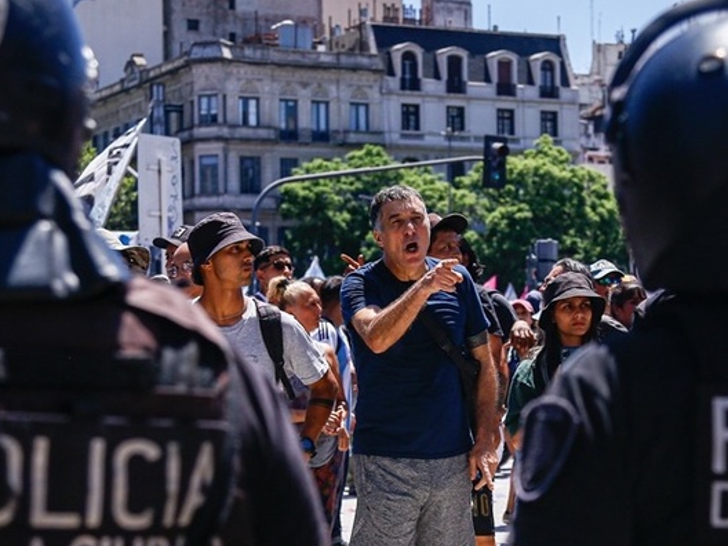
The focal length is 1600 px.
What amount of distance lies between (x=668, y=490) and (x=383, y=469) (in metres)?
4.46

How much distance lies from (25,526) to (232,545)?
0.95 ft

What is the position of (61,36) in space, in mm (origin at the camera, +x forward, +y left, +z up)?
(2224, 420, 328)

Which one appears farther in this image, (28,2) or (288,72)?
(288,72)

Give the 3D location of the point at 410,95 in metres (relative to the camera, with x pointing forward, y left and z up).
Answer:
(78.70, -2.28, 8.74)

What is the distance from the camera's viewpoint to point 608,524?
7.40ft

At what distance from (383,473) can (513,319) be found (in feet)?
12.4

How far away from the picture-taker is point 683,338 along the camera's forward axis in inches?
93.2

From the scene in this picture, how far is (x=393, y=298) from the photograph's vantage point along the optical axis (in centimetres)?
682

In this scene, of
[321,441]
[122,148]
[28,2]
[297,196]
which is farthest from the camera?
[297,196]

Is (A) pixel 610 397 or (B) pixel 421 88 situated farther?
(B) pixel 421 88

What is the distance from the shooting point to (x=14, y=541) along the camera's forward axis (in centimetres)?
205

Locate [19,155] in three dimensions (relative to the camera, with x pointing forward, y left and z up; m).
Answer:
(2.13, 0.46, 0.16)

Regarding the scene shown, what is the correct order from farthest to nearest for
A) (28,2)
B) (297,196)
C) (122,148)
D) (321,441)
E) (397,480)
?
(297,196) > (122,148) > (321,441) > (397,480) > (28,2)

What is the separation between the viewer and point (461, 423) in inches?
266

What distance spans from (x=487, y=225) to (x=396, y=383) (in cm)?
6204

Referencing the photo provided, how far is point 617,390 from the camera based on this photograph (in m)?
2.30

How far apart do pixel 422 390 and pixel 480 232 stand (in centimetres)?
6228

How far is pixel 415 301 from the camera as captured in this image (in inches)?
250

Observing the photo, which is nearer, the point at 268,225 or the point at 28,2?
the point at 28,2

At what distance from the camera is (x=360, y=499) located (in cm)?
682

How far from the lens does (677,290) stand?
2.40 metres

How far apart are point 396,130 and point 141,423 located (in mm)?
76032
